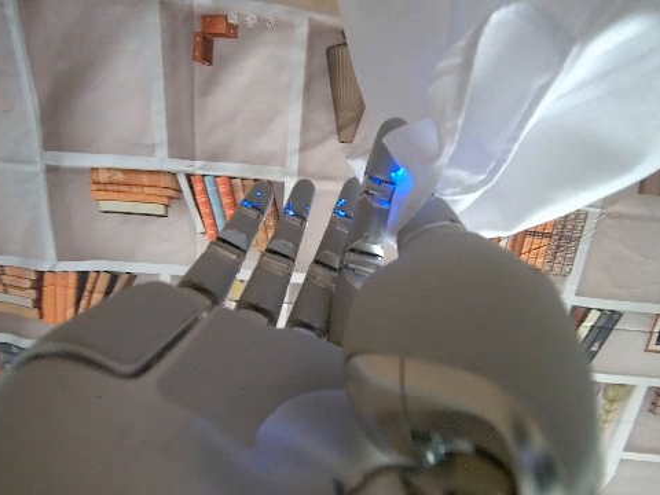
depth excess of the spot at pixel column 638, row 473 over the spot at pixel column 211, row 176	0.224 m.
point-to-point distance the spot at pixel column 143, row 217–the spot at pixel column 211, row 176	0.127 m.
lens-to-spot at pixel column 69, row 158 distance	0.440 m.
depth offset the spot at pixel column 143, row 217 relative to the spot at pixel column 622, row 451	-0.195 m.
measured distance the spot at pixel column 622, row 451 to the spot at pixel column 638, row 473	0.081 m.
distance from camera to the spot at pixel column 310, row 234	0.500 m.
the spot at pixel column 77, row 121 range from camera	0.428 m.
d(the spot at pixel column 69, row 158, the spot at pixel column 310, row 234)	0.374 m.
